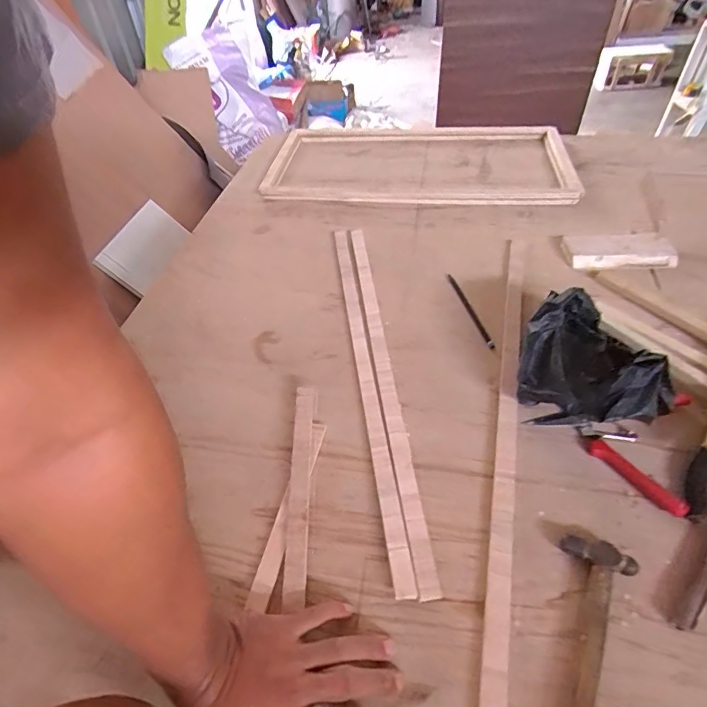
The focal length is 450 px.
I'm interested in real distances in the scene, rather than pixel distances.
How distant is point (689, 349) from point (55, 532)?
700 mm

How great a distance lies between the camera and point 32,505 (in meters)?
0.197

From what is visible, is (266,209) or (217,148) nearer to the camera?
(266,209)

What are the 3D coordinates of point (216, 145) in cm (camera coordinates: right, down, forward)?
(-60.4, -90.9, 196.7)

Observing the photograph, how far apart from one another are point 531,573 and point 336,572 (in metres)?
0.186

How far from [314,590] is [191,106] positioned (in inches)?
82.83

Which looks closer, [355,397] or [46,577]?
[46,577]

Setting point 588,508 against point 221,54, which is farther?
point 221,54

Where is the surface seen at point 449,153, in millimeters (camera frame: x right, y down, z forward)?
(212, -446, 1033)

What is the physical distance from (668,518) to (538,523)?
4.82 inches

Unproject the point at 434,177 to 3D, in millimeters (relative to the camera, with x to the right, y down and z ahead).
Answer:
(169, -368, 966)

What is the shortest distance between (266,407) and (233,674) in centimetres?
30.5

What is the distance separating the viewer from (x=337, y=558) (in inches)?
17.54

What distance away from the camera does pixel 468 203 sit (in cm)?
90.5

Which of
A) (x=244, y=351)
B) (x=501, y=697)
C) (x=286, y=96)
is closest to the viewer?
(x=501, y=697)

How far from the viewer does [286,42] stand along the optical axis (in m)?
2.319

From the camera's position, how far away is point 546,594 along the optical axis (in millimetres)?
418

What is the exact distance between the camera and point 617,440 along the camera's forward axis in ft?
1.720

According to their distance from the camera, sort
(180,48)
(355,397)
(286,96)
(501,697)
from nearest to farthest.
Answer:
(501,697) < (355,397) < (180,48) < (286,96)

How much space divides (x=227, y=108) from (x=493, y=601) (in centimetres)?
210.7

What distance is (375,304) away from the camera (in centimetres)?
69.8

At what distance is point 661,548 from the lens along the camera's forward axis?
437 mm

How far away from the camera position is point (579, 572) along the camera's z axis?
0.425m
